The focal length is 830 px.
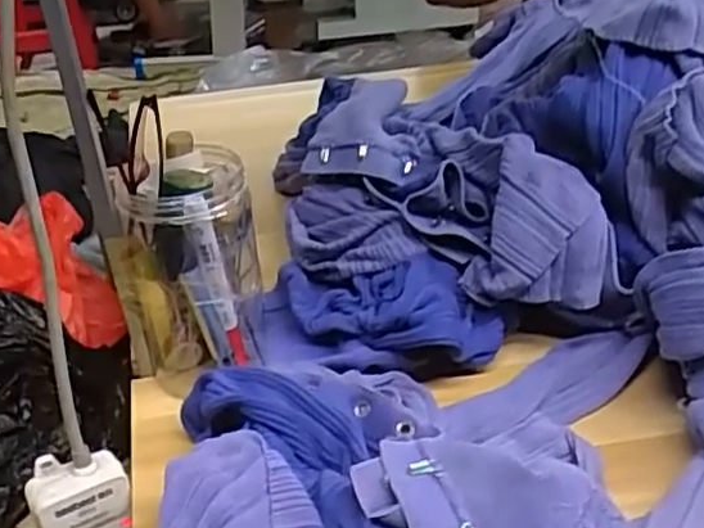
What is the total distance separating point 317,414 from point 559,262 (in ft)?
0.601

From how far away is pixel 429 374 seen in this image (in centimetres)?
56.3

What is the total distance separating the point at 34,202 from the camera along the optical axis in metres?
0.455

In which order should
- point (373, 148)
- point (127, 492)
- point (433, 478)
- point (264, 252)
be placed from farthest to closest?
point (264, 252) → point (373, 148) → point (127, 492) → point (433, 478)

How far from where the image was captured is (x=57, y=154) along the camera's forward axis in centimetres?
113.5

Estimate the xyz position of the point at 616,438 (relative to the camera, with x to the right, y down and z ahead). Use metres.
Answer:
(0.157, 0.106, 0.522)

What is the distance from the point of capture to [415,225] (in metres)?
0.607

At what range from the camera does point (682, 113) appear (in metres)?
0.515

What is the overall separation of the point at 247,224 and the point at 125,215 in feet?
0.257

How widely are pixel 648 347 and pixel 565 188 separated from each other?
0.396 feet

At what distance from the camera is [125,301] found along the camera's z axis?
529mm

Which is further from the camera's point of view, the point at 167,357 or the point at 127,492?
the point at 167,357

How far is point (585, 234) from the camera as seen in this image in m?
0.536

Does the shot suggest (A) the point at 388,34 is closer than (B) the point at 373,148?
No

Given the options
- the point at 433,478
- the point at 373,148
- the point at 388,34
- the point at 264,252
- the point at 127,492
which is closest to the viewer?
the point at 433,478

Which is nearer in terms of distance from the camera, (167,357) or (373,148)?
(167,357)

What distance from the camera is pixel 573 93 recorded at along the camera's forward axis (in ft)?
1.878

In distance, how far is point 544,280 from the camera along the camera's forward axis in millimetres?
545

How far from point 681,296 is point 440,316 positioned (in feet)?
0.447

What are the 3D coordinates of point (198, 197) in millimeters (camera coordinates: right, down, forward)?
(-91, -39, 484)

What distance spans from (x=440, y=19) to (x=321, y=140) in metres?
2.101

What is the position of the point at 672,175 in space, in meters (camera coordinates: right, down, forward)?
(0.193, -0.053, 0.538)

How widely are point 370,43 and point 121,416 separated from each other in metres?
2.349
